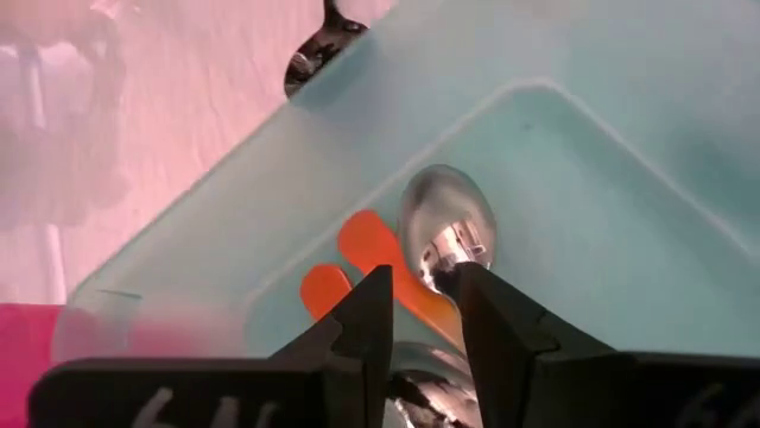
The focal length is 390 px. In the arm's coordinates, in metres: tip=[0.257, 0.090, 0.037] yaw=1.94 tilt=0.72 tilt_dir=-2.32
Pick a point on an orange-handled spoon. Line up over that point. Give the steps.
Orange-handled spoon: pixel (445, 232)
Where the gripper would land: (429, 284)
Offset right in the image ≈ 0.006 m
Offset up in the image ≈ 0.016 m
Image right, in the arm's axes = (cos(yaw), sin(yaw)) = (cos(1.94), sin(1.94)) = (-0.361, 0.933)
Image up, in the arm's axes = (-sin(yaw), cos(yaw)) = (-0.933, -0.361)
Move = offset right × image right + offset up × image up = 0.006 × (-0.361, 0.933) + 0.016 × (-0.933, -0.361) = (-0.017, 0.000) m
New position = tip + move = (0.257, 0.090) + (-0.017, 0.000) = (0.240, 0.090) m
Distance to move = √((-0.017)² + 0.000²) = 0.017 m
Lined up to begin with (within 0.02 m)? 0.017 < 0.02, so yes
